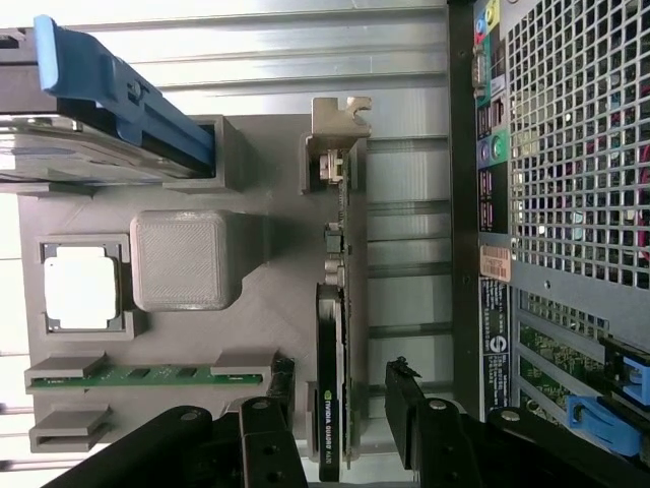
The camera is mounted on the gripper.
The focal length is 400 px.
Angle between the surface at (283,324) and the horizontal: 1 deg
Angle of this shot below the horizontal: 87 deg
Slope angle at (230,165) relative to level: 85 deg
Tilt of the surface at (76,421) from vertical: 5 deg
